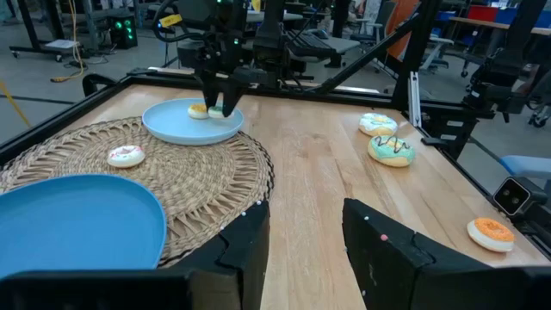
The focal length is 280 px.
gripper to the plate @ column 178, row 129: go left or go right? left
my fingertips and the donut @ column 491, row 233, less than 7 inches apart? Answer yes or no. No
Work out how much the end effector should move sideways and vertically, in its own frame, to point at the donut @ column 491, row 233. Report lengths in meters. 0.251 right and 0.148 down
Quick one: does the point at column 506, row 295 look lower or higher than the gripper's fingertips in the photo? Lower
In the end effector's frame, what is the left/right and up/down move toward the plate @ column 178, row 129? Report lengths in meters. 0.192 left and 0.069 down
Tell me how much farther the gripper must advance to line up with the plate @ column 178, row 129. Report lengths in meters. 0.396
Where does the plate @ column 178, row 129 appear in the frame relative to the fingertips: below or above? Above
